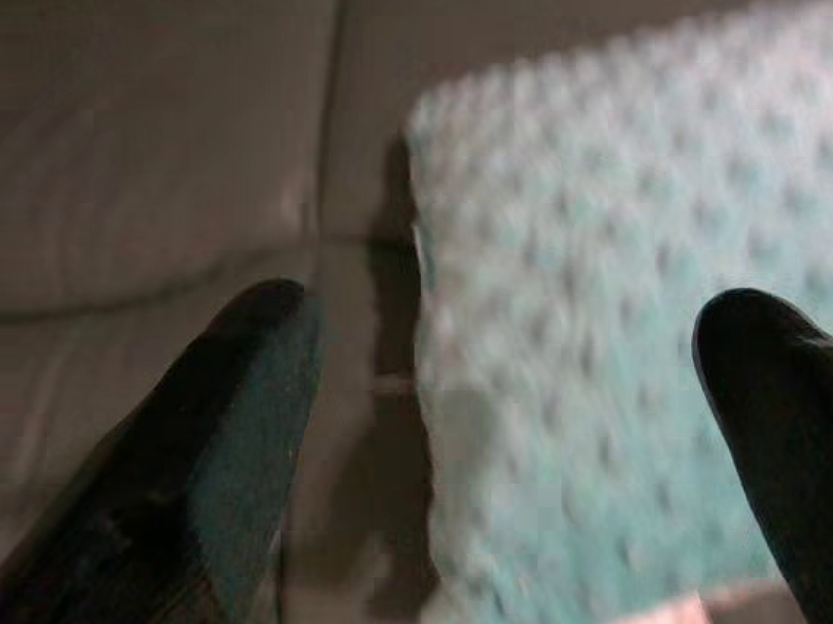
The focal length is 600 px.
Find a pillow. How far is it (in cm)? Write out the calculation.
Position in the image: (629, 179)
Edges: (670, 28), (687, 592)
Size in pixels = sqrt((687 - 670)^2 + (592 - 28)^2) = 564 px
Physical size: about 20.6 cm
Depth = focal length * physical size / size in pixels = 600 * 20.6 / 564 = 21.9 cm
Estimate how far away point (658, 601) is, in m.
0.175
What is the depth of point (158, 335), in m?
0.339
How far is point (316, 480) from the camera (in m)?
0.286
